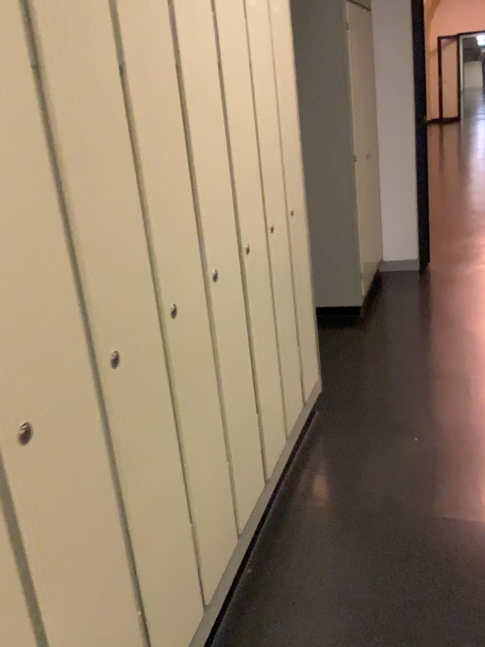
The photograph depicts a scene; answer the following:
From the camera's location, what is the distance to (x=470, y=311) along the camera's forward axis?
4494 mm

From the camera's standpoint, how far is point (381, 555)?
7.50 feet

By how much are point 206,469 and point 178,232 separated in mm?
621

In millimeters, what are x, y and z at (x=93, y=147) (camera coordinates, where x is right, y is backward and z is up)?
(-275, -1365, 325)

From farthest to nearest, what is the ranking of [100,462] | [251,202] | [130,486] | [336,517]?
[336,517] → [251,202] → [130,486] → [100,462]

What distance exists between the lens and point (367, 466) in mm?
2832

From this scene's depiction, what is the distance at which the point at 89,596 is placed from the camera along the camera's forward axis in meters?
1.31

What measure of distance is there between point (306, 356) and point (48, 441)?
196cm

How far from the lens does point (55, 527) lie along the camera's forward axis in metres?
1.21

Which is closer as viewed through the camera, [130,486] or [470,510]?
[130,486]

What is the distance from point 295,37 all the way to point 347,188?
0.97 m

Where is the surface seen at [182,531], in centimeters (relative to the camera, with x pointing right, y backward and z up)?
(-14, -174, -50)

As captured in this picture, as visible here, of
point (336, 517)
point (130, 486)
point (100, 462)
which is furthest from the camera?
point (336, 517)

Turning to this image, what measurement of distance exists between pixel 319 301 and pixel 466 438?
74.3 inches

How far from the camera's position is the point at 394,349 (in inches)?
158

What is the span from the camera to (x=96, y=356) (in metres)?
1.37

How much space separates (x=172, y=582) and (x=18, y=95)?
1.10 meters

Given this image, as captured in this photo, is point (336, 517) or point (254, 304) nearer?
point (254, 304)

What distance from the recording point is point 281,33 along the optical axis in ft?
9.02

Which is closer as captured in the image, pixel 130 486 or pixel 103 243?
pixel 103 243

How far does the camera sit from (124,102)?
149 centimetres

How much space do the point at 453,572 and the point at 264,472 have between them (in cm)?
68

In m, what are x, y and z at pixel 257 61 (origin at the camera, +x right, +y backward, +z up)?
(0.05, -2.46, 0.87)
